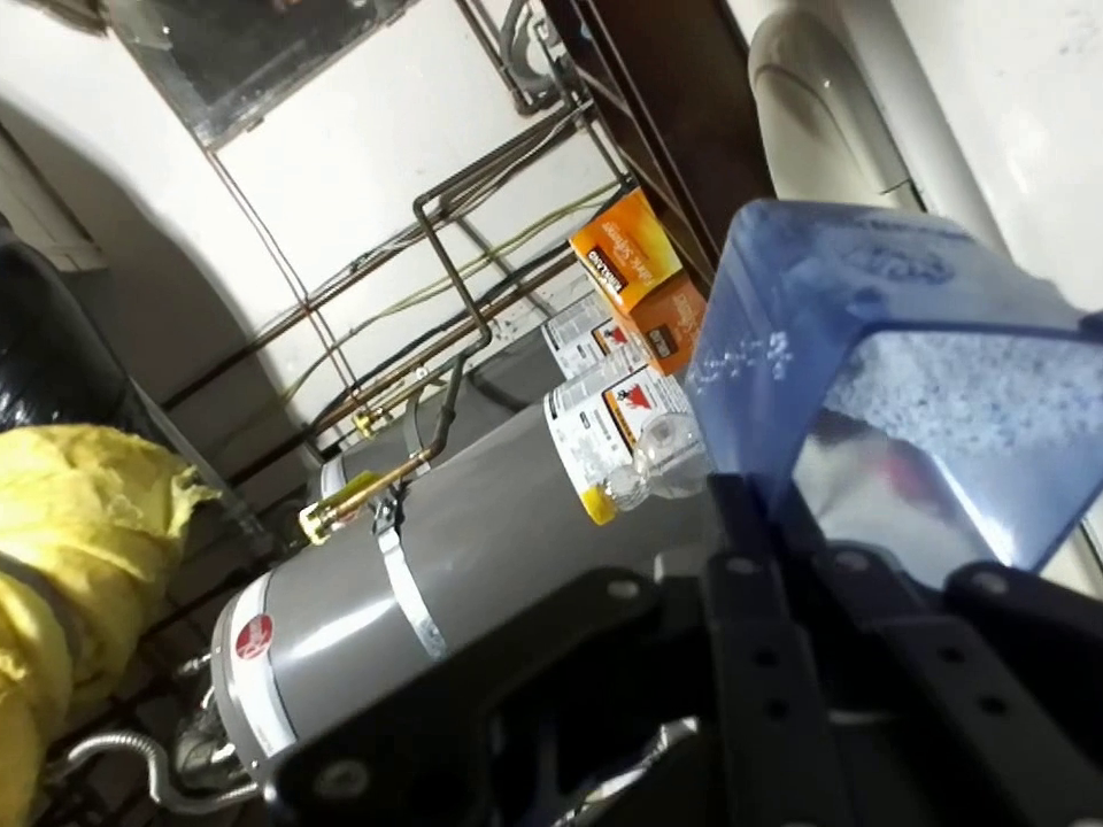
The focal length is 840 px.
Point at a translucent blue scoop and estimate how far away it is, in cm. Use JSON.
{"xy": [1012, 417], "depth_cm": 16.0}
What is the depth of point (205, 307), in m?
2.222
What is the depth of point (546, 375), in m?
1.742
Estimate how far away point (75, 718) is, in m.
1.565
